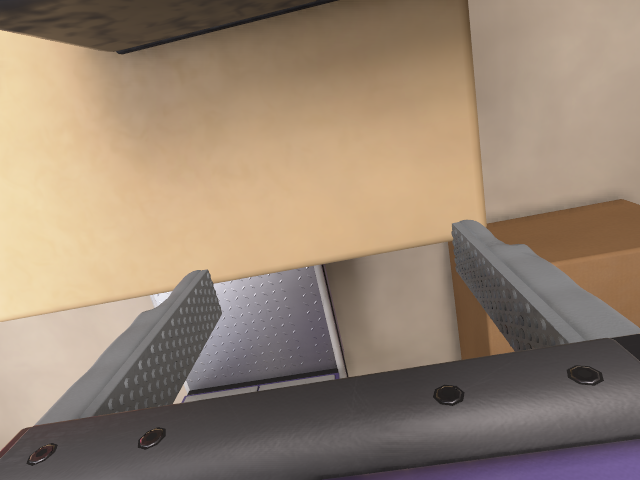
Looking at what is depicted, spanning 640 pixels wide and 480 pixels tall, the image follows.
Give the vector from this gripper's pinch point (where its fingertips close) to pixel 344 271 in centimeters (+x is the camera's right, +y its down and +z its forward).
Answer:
(7.6, 9.1, 115.3)

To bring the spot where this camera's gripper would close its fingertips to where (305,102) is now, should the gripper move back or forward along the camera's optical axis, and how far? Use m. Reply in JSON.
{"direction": "forward", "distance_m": 0.283}

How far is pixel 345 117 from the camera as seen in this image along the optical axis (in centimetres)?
47.1

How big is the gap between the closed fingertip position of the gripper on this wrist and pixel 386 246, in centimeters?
34.6

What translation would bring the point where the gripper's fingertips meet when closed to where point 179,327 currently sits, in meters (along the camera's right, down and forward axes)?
(-0.057, 0.018, -0.036)

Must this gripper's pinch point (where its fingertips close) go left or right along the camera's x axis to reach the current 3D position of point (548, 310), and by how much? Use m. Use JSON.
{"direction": "right", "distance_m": 0.051}

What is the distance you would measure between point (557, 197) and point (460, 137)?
3.082ft

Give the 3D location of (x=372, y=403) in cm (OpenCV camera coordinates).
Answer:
(0.9, 2.7, 6.6)

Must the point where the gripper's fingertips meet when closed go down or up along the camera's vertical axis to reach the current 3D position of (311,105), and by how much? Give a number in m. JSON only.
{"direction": "up", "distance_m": 0.170}

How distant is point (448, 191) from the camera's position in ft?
1.623

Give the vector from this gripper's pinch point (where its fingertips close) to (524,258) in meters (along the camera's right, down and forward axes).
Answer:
(0.060, -0.008, -0.057)

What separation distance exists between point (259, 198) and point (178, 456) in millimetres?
455

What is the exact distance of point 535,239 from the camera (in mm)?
1072

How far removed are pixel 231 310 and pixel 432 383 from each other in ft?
3.836

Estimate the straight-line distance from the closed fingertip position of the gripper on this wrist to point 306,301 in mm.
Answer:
998

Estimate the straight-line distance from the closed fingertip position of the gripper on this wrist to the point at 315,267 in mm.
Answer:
950

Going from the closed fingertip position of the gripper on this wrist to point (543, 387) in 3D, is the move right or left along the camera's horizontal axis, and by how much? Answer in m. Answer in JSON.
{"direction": "right", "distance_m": 0.029}

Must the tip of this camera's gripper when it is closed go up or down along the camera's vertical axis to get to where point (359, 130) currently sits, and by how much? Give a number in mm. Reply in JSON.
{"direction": "up", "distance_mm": 143}

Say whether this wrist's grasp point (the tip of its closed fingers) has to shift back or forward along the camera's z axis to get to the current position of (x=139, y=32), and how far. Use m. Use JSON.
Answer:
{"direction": "forward", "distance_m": 0.197}

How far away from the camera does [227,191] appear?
1.661ft
